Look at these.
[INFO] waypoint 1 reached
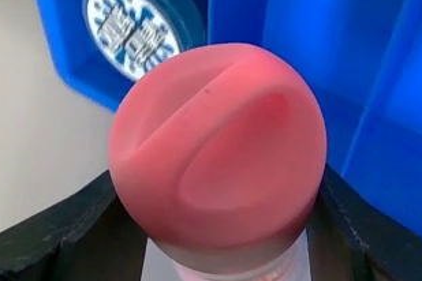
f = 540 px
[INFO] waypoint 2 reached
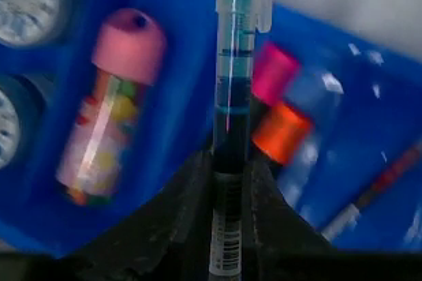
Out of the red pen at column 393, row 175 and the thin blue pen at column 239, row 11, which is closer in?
thin blue pen
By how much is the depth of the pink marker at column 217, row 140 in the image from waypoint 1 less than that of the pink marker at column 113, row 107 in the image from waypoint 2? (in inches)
9.1
